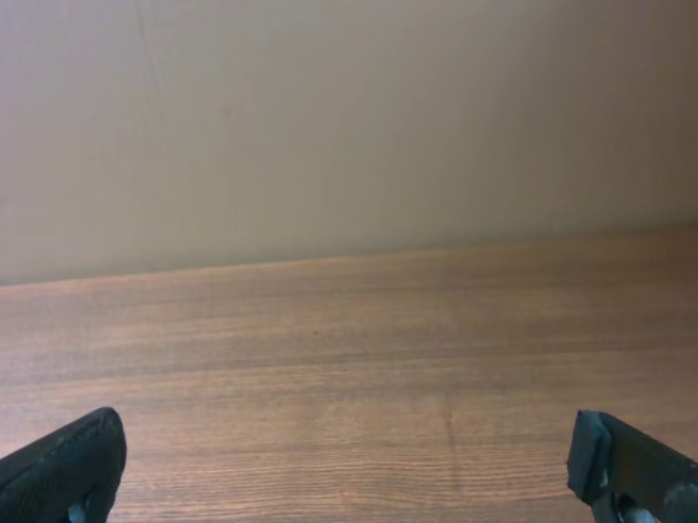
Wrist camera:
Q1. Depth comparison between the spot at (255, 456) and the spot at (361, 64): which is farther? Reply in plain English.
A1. The spot at (361, 64) is the more distant one.

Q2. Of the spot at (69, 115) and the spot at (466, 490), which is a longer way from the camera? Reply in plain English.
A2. The spot at (69, 115) is the more distant one.

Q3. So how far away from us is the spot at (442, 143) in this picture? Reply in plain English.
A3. Estimated at 58.0 centimetres.

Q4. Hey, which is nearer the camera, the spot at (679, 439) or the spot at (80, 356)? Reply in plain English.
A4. The spot at (679, 439) is closer to the camera.

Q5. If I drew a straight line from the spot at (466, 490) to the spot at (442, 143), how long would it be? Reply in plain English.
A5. Roughly 41.0 centimetres.

